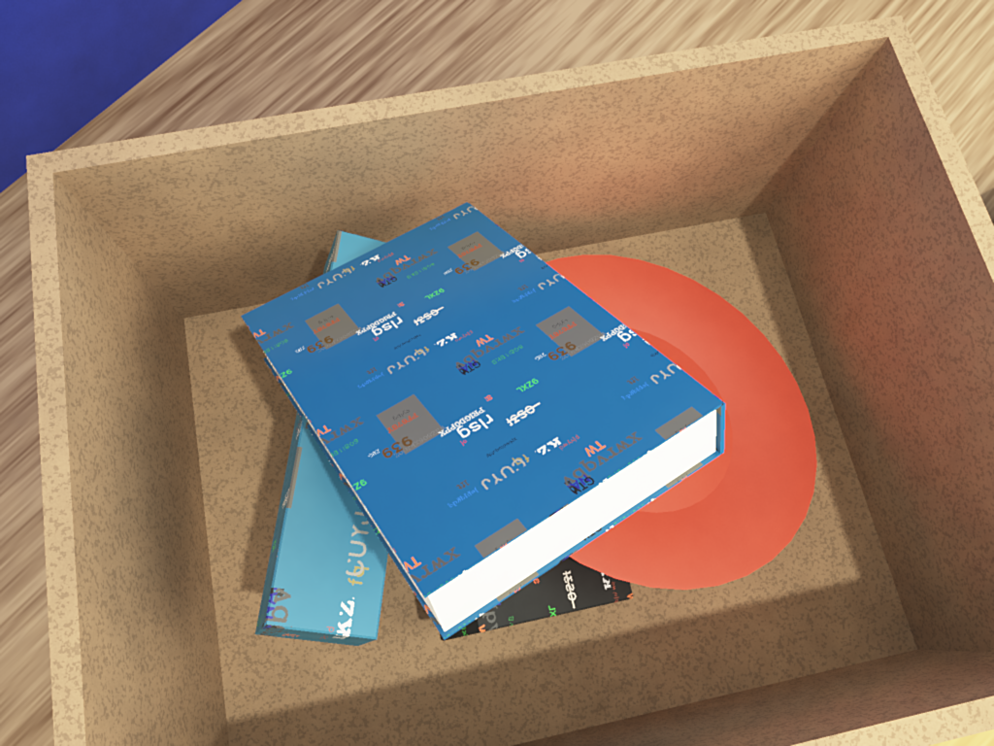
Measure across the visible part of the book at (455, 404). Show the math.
Actual size: about 12.4 cm
Edge pixels: (340, 479), (605, 308)
Size in the image = sqrt((605 - 340)^2 + (479 - 308)^2) = 315 px
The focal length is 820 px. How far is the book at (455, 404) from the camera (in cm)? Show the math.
Depth = focal length * actual size / size in the image = 820 * 12.4 / 315 = 32.3 cm
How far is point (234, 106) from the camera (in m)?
0.557
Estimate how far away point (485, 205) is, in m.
0.452
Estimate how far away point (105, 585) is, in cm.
32.1
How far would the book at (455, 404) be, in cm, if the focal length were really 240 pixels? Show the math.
Depth = focal length * actual size / size in the image = 240 * 12.4 / 315 = 9.4 cm
